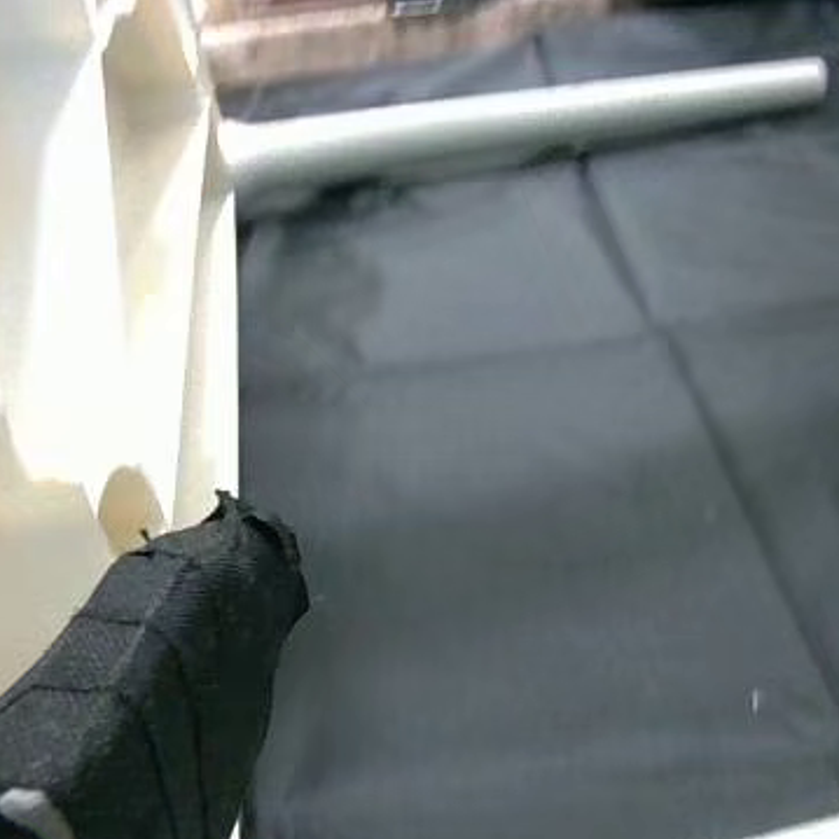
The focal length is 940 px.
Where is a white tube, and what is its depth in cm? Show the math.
Pixel: (527, 122)
Opposite edges: (522, 92), (529, 157)
Size in the image = sqrt((529 - 522)^2 + (157 - 92)^2) = 65 px
True size: about 3.8 cm
Distance = focal length * true size / size in the image = 940 * 3.8 / 65 = 55.0 cm
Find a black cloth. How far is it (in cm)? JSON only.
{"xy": [583, 414], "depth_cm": 32.6}
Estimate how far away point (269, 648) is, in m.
0.096
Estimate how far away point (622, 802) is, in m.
0.197
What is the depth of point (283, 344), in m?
0.399
